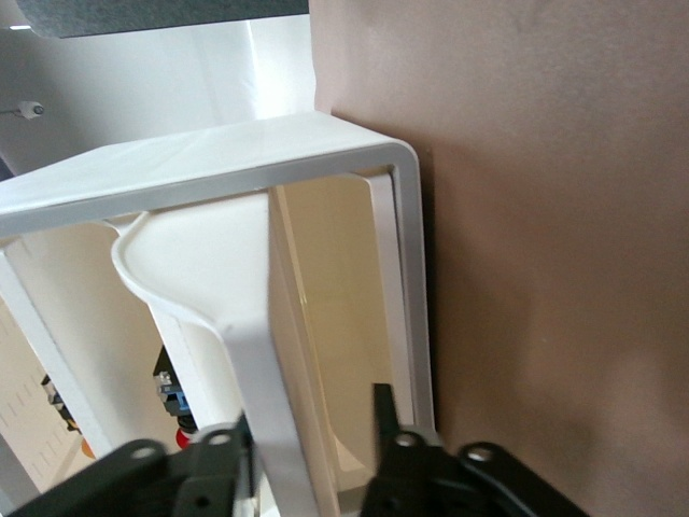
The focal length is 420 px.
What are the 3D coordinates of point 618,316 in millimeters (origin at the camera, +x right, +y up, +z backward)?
(73, -14, -111)

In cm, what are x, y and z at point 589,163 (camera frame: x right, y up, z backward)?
(6.6, 2.7, -11.3)

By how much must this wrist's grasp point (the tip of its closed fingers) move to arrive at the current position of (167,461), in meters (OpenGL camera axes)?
(-0.039, 0.008, 0.051)

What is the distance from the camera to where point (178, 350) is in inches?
9.58

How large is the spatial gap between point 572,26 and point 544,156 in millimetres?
36

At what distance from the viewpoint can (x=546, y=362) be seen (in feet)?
0.491

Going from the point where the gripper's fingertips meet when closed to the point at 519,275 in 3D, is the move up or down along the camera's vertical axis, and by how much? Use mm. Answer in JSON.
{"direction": "up", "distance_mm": 58}

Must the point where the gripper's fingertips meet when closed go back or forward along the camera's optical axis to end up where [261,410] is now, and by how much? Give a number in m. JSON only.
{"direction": "back", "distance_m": 0.041}

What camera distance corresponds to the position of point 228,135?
14.89 inches

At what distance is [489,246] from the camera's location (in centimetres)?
17.8

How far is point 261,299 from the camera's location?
120mm

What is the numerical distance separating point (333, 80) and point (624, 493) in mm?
464

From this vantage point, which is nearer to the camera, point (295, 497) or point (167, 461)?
point (167, 461)

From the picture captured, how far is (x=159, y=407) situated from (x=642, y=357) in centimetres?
33.7

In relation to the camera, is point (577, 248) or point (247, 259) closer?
point (577, 248)

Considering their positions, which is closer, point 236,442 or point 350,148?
point 236,442

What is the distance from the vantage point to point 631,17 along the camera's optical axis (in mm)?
93

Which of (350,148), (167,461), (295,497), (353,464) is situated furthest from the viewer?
(353,464)

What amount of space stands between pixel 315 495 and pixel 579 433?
9.1cm

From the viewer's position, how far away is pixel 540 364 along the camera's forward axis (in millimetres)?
153

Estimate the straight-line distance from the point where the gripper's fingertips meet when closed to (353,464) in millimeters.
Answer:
223

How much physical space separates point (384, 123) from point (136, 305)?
0.801 feet

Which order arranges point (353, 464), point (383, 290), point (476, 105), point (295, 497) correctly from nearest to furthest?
point (295, 497)
point (476, 105)
point (383, 290)
point (353, 464)

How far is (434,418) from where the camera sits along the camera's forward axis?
1.011 ft

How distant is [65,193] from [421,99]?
19.6 cm

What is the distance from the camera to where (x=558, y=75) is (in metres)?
0.119

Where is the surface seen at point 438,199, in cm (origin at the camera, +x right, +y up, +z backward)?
(4.9, 3.4, -22.7)
